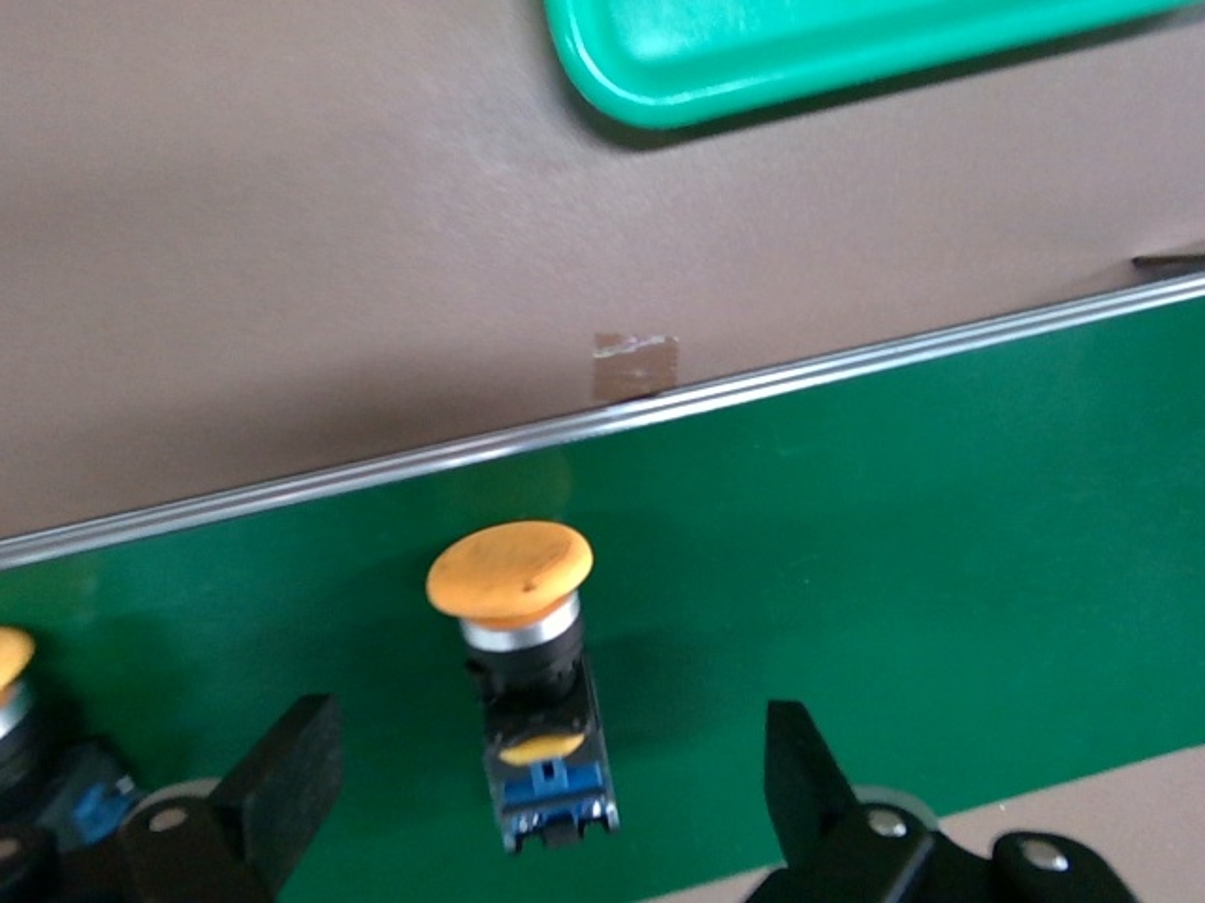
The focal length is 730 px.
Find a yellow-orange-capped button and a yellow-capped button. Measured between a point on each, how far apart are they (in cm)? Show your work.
Yellow-orange-capped button: at (509, 574), depth ≈ 17.4 cm
Yellow-capped button: at (14, 640), depth ≈ 17.6 cm
Offset in the image plane ≈ 12.3 cm
Depth offset = 17.6 − 17.4 = 0.2 cm
Straight-line distance = √(offset in the image plane² + depth offset²) = √(12.3² + 0.2²) = 12.3 cm
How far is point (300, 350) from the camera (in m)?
0.239
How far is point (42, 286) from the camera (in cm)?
22.4
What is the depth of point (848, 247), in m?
0.253
